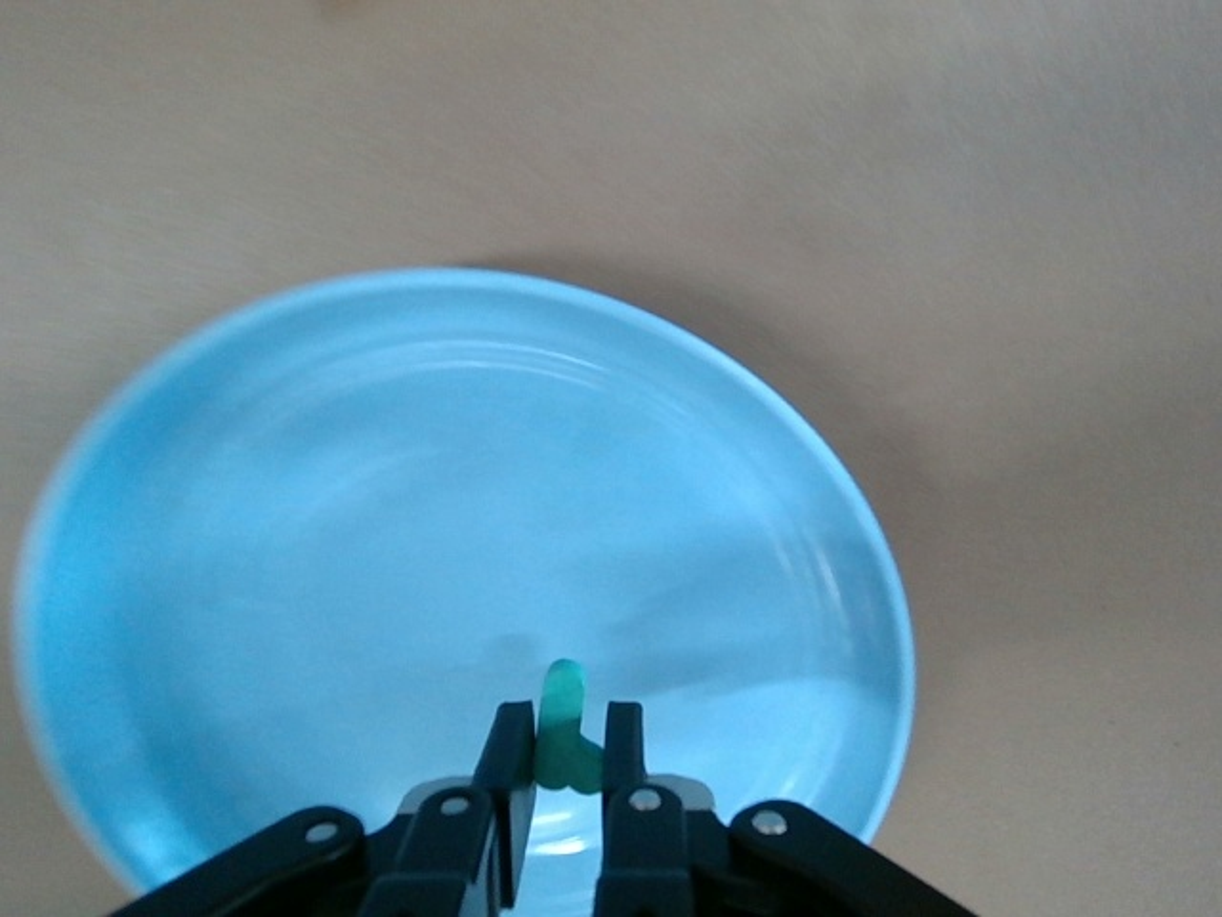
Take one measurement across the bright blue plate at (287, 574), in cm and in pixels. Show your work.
Physical size ≈ 18.2 cm
Edge pixels: (17, 599), (883, 538)
Apparent size = √((883 − 17)² + (599 − 538)²) = 868 px
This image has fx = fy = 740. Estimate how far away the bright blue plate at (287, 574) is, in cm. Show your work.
Depth = focal length × physical size ÷ apparent size = 740 × 18.2 ÷ 868 = 15.5 cm
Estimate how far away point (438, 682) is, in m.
0.182
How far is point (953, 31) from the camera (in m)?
0.144
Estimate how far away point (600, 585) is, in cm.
17.4
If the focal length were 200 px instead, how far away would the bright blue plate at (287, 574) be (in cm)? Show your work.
Depth = focal length × physical size ÷ apparent size = 200 × 18.2 ÷ 868 = 4.2 cm
